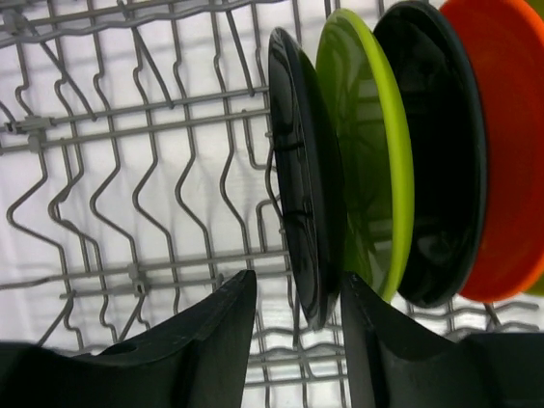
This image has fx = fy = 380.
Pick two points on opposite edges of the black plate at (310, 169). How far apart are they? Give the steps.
Physical span ≈ 11.9 cm
Edges: (292, 39), (328, 316)
Span in the image = √((328 − 292)² + (316 − 39)²) = 279 px
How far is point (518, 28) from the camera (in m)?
0.134
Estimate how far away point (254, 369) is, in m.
0.290
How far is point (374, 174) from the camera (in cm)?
14.3
